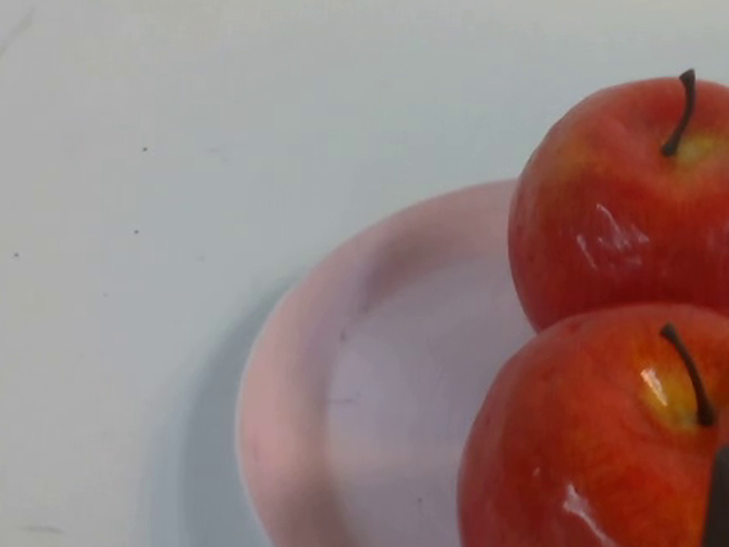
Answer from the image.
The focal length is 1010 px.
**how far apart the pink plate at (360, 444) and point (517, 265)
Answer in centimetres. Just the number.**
6

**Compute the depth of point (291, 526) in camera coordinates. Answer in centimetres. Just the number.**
25

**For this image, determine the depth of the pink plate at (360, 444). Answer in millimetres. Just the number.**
274

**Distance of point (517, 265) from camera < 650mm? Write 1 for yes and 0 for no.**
1

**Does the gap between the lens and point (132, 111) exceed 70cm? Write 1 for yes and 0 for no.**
0

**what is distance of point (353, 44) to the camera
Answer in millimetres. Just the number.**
445

